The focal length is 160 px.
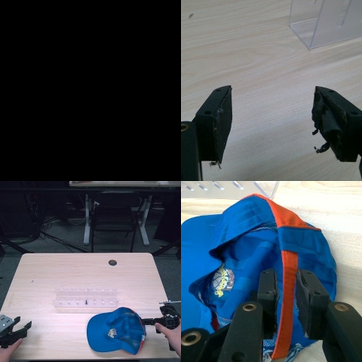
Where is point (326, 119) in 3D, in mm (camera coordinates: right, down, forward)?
(28, 15, 88)

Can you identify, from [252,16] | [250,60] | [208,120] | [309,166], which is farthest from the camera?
[252,16]

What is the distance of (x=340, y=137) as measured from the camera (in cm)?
7.8

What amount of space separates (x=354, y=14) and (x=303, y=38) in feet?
0.22

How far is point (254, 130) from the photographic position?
0.16 meters

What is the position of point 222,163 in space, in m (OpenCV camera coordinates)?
(-0.042, 0.062, 0.137)

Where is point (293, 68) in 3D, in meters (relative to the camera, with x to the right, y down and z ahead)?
(0.027, -0.028, 0.211)

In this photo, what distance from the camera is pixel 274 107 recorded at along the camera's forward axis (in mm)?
173

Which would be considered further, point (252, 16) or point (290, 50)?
point (252, 16)

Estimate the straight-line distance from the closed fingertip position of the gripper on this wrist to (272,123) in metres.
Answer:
0.05

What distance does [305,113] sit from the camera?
0.17 meters

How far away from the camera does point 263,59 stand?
0.22 m

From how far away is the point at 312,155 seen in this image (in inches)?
5.73

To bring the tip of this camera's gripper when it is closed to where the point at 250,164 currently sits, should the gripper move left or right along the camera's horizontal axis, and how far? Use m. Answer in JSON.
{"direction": "left", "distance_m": 0.019}

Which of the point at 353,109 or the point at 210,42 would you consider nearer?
the point at 353,109

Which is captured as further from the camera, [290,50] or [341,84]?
[290,50]

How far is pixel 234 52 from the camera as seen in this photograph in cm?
22.5

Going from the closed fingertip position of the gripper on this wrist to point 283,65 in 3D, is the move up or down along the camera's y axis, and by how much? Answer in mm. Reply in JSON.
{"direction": "up", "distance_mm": 39}

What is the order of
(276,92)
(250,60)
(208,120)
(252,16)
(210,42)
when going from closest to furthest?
(208,120) → (276,92) → (250,60) → (210,42) → (252,16)

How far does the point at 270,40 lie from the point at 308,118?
0.14 m

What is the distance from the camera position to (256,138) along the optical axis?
0.498 feet

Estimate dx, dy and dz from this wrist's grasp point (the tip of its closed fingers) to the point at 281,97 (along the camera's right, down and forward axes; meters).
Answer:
(0.010, 0.000, 0.068)

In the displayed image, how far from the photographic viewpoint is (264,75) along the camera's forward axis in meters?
0.20

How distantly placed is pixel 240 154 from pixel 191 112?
6.9cm

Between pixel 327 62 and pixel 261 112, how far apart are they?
11.5cm

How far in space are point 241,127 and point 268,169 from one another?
0.05 metres

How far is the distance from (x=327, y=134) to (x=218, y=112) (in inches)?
2.24
